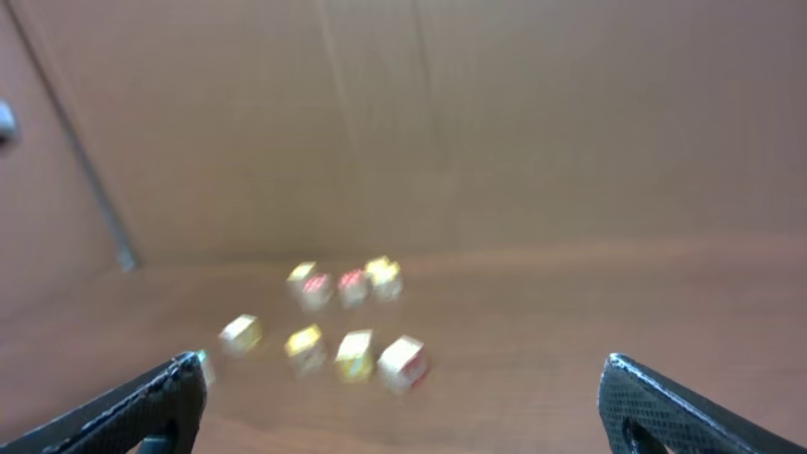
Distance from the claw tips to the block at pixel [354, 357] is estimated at 33.7cm.
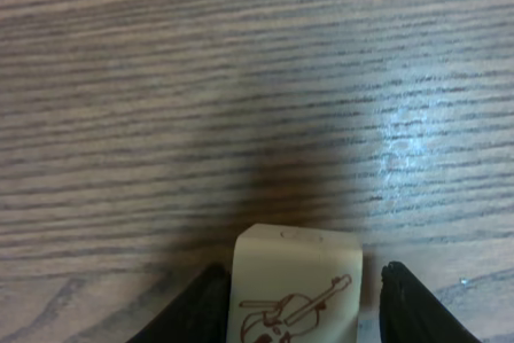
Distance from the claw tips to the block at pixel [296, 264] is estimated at 1.2cm.
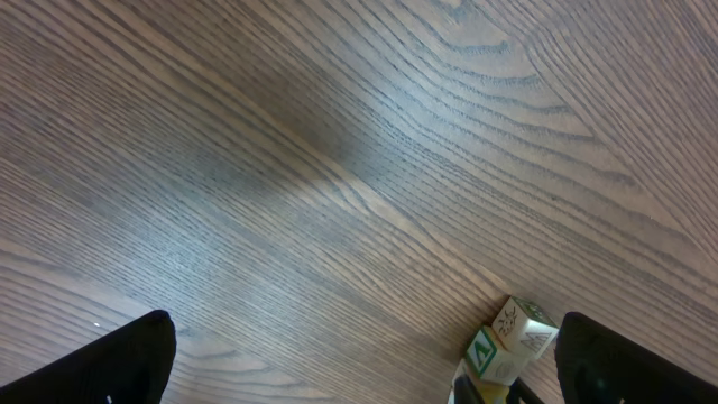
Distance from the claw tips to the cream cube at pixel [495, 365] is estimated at 22.3cm.
